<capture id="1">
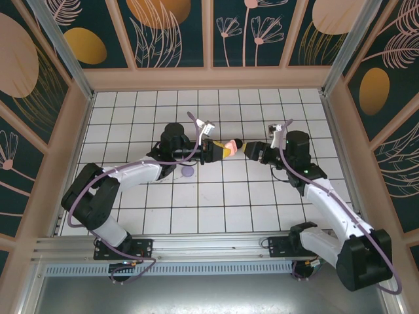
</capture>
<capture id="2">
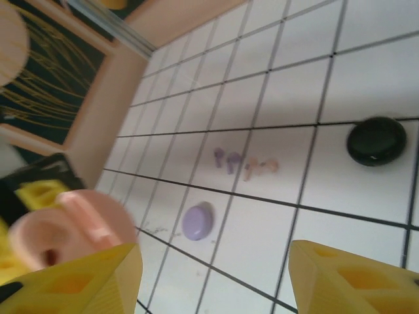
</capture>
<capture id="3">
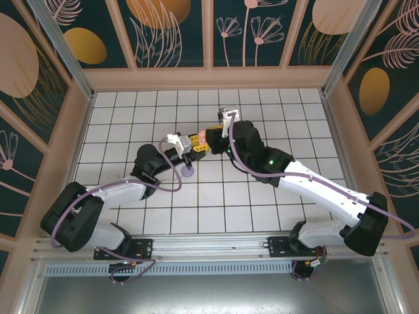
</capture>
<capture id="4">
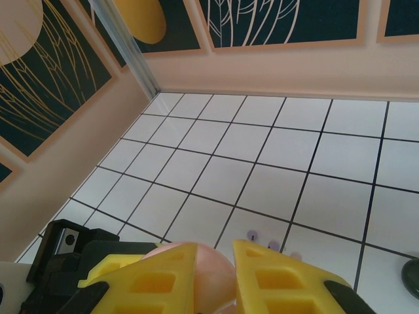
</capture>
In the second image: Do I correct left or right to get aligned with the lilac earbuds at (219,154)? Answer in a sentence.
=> I'm going with right.
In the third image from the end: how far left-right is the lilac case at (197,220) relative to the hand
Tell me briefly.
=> Maybe 1.9 cm left.
